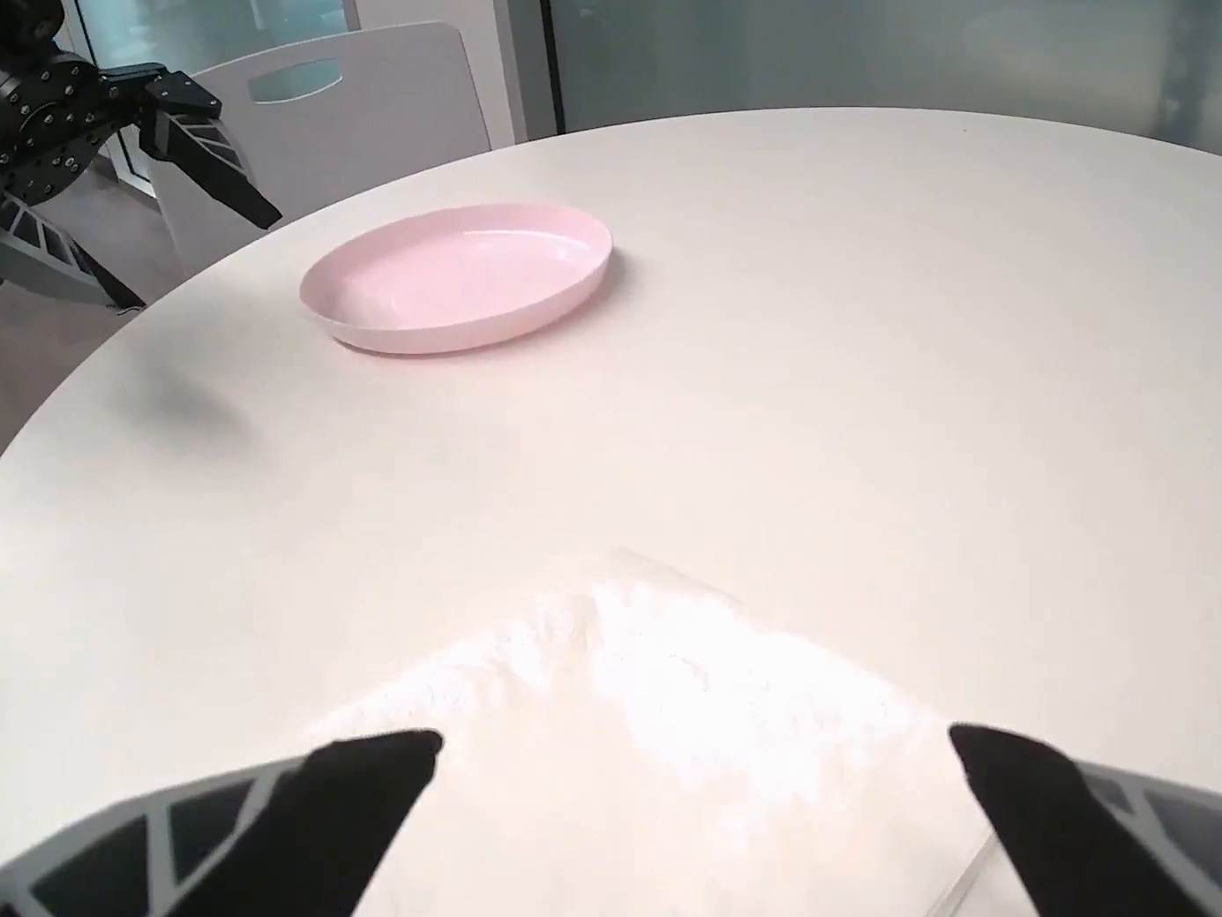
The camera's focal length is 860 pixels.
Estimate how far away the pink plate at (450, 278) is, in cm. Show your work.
Actual size: about 18.4 cm
Edges: (306, 304), (610, 253)
Size in the image = sqrt((610 - 306)^2 + (304 - 253)^2) = 308 px
Depth = focal length * actual size / size in the image = 860 * 18.4 / 308 = 51.4 cm
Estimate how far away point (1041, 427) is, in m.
0.37
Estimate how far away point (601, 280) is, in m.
0.49
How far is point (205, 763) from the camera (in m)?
0.25
